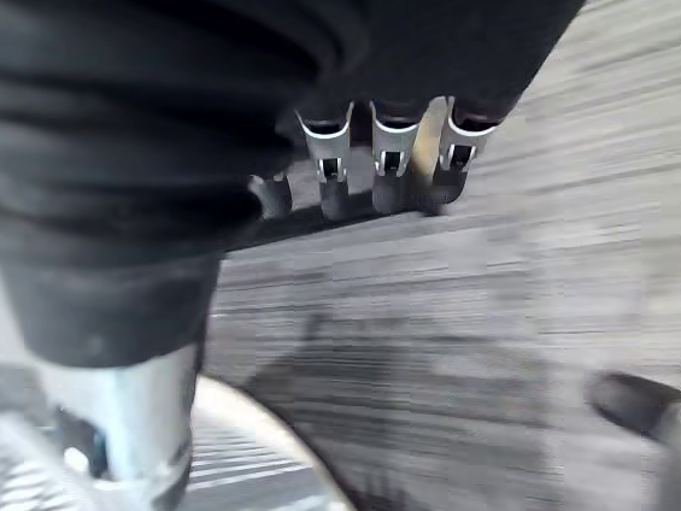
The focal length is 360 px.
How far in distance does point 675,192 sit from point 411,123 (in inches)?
3.22

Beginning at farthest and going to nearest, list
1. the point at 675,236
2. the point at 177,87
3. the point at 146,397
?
the point at 675,236 → the point at 146,397 → the point at 177,87

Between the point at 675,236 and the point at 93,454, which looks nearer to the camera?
the point at 93,454

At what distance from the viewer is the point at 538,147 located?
0.446 feet

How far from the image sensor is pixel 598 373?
0.374 ft

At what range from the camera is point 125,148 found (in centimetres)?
4.6

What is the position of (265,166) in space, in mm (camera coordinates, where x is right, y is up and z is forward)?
(-13, 15, 61)

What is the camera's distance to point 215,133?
51 mm

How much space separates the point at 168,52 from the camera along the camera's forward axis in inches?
1.72

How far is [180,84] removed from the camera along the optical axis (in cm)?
4.6

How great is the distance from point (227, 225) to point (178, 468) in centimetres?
6.1

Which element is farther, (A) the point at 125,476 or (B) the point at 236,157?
(A) the point at 125,476

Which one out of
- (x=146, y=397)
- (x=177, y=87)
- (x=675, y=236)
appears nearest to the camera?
(x=177, y=87)

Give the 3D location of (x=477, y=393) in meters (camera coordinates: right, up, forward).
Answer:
(0.049, -0.050, 0.132)

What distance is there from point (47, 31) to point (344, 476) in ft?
0.57

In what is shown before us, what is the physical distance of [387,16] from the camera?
6.2cm

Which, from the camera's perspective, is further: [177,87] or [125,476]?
[125,476]

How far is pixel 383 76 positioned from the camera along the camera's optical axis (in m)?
0.08

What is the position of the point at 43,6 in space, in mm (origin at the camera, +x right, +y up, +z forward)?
(-31, 26, 37)

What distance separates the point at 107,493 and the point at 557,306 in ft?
0.45

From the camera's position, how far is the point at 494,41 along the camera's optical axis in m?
0.07

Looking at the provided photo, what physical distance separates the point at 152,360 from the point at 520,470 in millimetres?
121

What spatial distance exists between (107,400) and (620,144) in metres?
0.16
